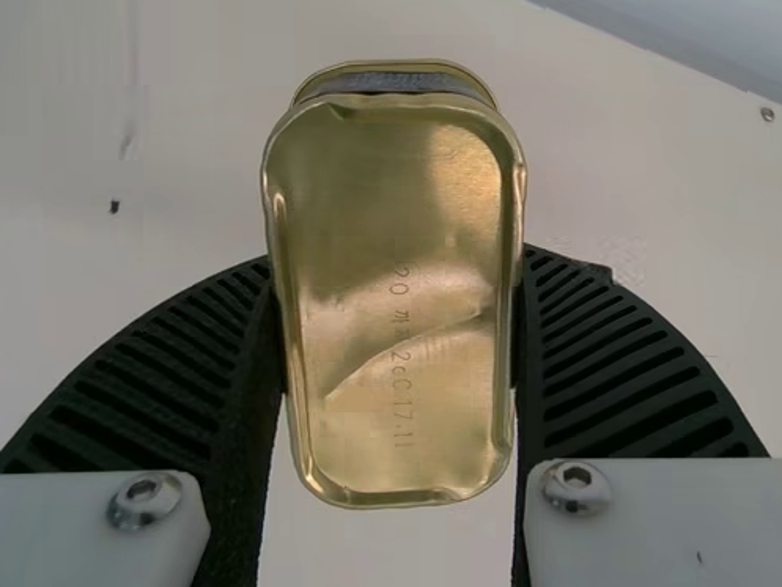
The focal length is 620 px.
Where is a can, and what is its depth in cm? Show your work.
Pixel: (394, 167)
Edge pixels: (275, 288), (518, 279)
Span in pixels = sqrt((518 - 275)**2 + (288 - 279)**2) = 243 px
True span ~ 4.5 cm
Distance from the camera = focal length * true span / span in pixels = 620 * 4.5 / 243 = 11.5 cm
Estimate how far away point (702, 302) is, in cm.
43.8
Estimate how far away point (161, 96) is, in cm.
31.6
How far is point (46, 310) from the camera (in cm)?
26.4
